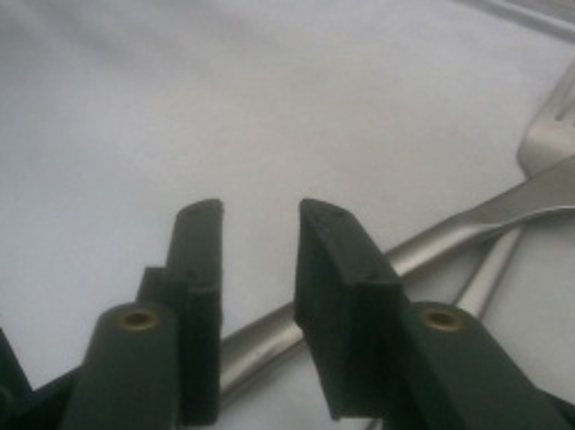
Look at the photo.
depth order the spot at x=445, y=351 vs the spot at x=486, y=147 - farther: the spot at x=486, y=147
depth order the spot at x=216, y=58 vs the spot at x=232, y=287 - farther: the spot at x=216, y=58
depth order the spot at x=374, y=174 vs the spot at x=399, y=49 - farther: the spot at x=399, y=49
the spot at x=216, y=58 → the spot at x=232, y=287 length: 117 millimetres
